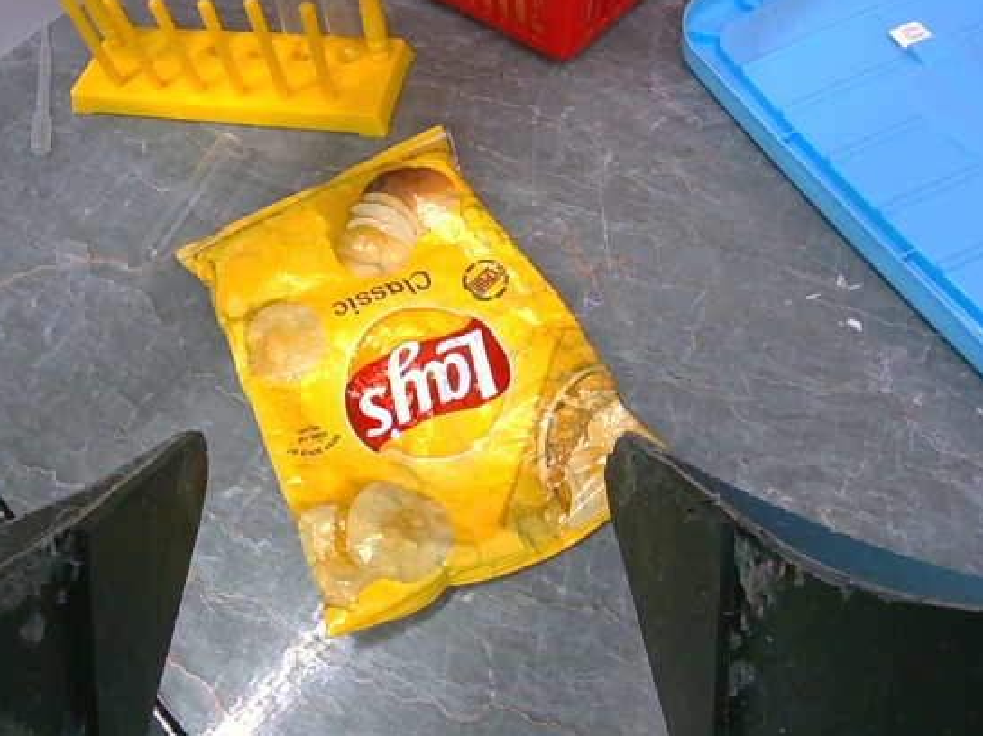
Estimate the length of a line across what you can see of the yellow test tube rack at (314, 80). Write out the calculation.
Physical size ≈ 20.1 cm
Opposite edges: (80, 33), (386, 33)
Size in the image = 386 - 80 = 306 px
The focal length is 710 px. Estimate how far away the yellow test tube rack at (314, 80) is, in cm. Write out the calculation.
Depth = focal length × physical size / size in the image = 710 × 20.1 / 306 = 46.6 cm
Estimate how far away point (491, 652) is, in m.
0.303
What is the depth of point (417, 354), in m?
0.354
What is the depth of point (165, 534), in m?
0.125
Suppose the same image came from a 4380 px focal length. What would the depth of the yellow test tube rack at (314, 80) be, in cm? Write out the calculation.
Depth = focal length × physical size / size in the image = 4380 × 20.1 / 306 = 287.7 cm
